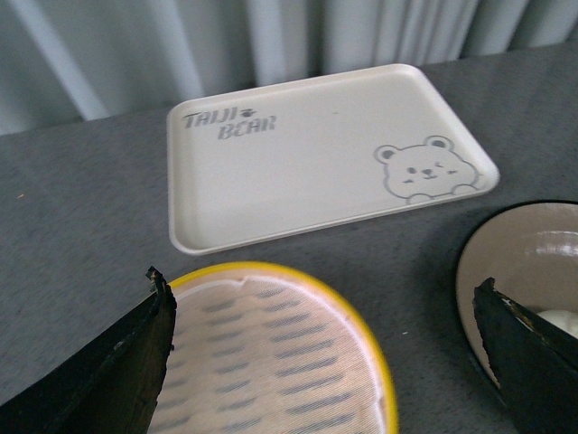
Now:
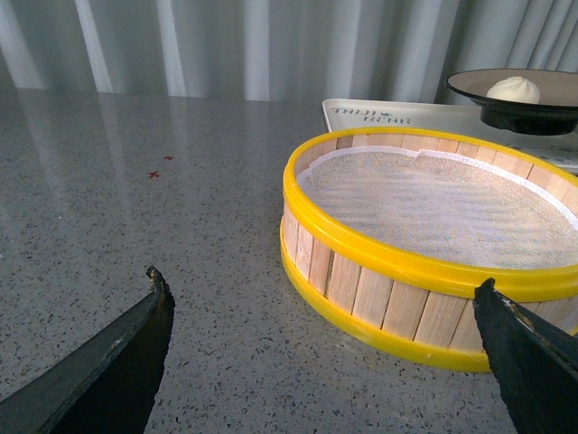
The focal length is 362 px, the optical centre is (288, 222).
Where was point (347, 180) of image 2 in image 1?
hidden
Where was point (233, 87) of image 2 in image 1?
[60, 110]
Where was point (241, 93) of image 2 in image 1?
[73, 115]
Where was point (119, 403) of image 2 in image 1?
on the gripper
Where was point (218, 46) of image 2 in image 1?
[12, 68]
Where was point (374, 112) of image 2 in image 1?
[234, 112]
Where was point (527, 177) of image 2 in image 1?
[347, 317]
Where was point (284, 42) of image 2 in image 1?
[95, 52]
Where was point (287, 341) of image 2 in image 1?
out of view
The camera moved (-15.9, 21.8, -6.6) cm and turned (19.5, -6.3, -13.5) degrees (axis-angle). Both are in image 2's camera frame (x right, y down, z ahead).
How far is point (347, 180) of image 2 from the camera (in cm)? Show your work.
Same point in image 1: hidden, so can't triangulate
Estimated depth ≈ 33.0 cm
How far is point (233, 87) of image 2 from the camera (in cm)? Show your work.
Same point in image 1: (60, 110)
Lens distortion: small
With the camera's turn undone = (60, 110) rotated by (-19.5, 6.3, 13.5) degrees = (139, 199)
Shift in y = 199 - 87 = 112 px
Pixels from centre = 199 - 222 = -23 px
Depth = (focal length · move down - pixels from centre · move ahead) / shift = (362 · 21.8 - (-23) · (-6.6)) / 112 = (7891.6 - 151.8) / 112 = 7739.8 / 112 = 69.1 cm
